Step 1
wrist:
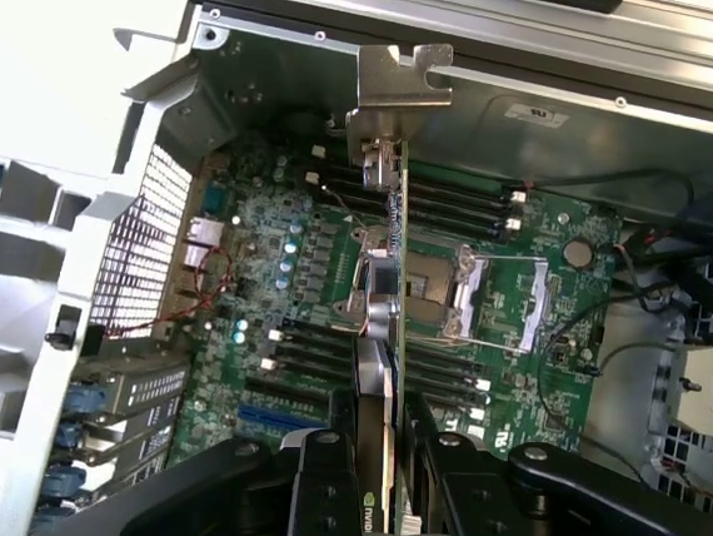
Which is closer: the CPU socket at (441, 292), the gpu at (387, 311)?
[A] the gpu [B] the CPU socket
[A] the gpu
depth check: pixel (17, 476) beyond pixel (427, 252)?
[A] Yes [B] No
[B] No
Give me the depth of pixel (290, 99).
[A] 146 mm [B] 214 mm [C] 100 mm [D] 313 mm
[D] 313 mm
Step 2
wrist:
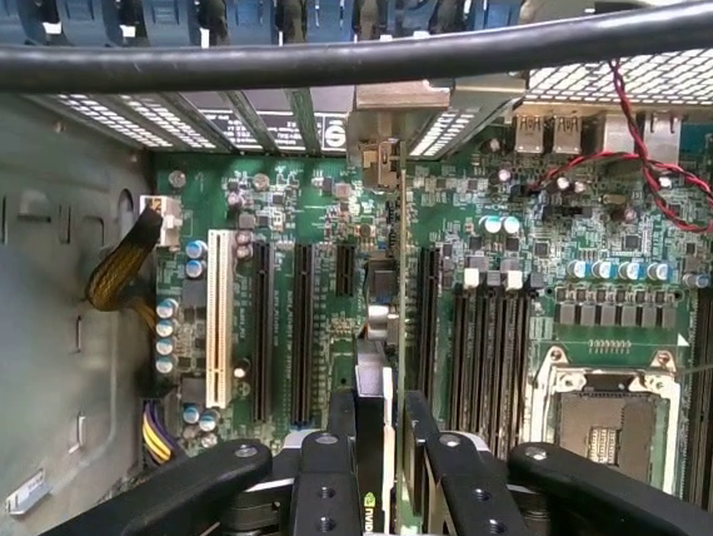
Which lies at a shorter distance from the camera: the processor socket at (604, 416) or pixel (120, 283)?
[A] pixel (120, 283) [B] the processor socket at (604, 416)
[A] pixel (120, 283)
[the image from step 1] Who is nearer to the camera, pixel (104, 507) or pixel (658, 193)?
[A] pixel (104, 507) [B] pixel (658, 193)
[A] pixel (104, 507)
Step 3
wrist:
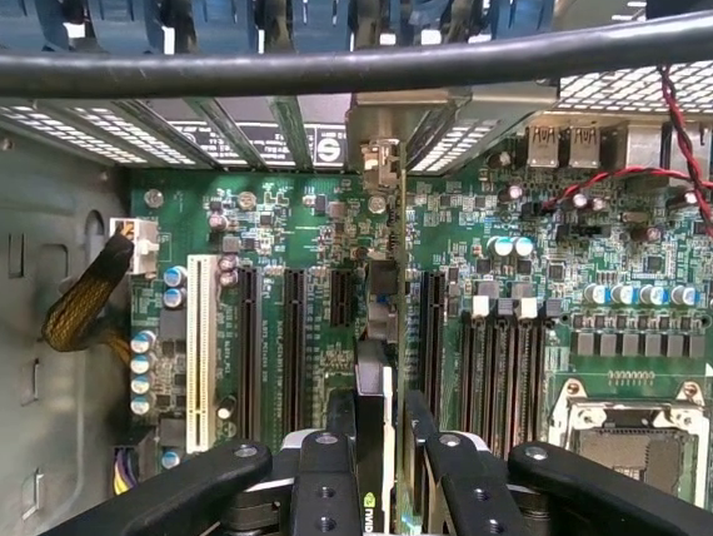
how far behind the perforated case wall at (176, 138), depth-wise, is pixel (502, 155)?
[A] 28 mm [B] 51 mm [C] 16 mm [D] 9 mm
[B] 51 mm
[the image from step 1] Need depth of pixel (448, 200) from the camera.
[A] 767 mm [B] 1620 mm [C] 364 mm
[C] 364 mm
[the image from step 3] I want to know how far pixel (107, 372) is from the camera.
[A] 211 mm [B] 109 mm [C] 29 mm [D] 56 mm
[A] 211 mm
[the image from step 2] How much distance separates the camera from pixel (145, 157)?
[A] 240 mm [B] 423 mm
[A] 240 mm
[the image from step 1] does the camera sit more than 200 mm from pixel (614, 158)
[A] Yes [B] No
[A] Yes
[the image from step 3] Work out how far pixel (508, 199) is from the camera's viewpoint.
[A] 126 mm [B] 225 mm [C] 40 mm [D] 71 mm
[B] 225 mm
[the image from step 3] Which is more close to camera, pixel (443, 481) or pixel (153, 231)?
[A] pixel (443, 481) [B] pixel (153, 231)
[A] pixel (443, 481)
